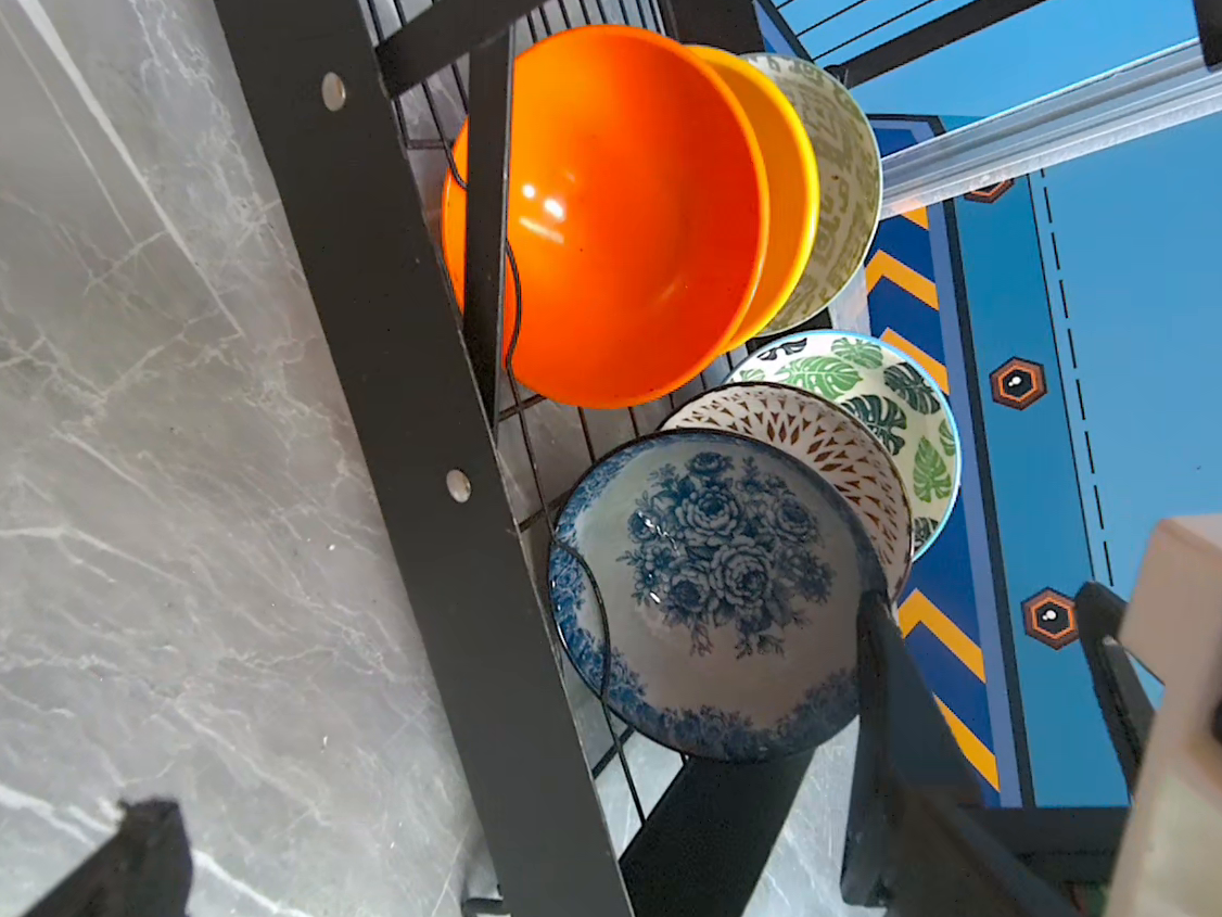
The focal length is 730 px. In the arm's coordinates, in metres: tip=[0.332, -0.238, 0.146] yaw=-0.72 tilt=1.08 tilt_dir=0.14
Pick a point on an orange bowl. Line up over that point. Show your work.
Orange bowl: pixel (636, 168)
Going straight down, the gripper lands at: (131, 749)
Error right in the image ~ 0.107 m
Error up in the image ~ 0.169 m
Image right, in the arm's axes = (cos(yaw), sin(yaw)) = (cos(-0.72), sin(-0.72)) = (0.752, -0.659)
Image up, in the arm's axes = (-sin(yaw), cos(yaw)) = (0.659, 0.752)
Move = error right * image right + error up * image up = 0.107 * (0.752, -0.659) + 0.169 * (0.659, 0.752) = (0.192, 0.057) m
Goal = tip + move = (0.332, -0.238) + (0.192, 0.057) = (0.524, -0.181) m
Distance to move = sqrt(0.192**2 + 0.057**2) = 0.200 m
Lined up before the move (within 0.02 m)? 0.200 >= 0.02, so no
